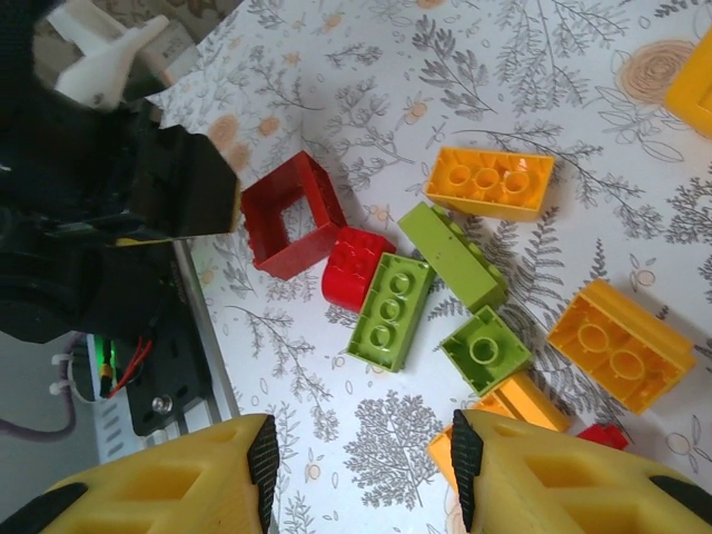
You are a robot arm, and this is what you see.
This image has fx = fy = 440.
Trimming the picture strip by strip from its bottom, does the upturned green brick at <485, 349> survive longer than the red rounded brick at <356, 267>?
no
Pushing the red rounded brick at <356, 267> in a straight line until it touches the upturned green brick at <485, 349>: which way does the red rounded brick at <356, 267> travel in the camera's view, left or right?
right
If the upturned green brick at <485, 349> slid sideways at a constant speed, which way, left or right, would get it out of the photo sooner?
right
